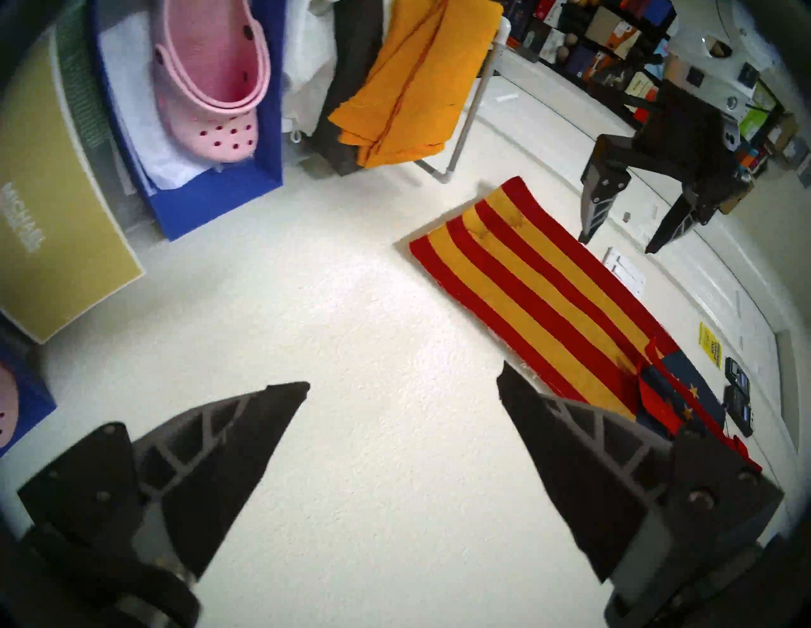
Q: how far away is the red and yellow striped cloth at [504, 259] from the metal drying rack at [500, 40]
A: 338 mm
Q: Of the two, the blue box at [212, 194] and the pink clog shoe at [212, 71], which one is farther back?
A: the blue box
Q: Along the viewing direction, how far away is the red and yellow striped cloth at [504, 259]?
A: 554 mm
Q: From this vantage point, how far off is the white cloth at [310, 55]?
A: 286 mm
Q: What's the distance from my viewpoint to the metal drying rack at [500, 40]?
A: 351 mm
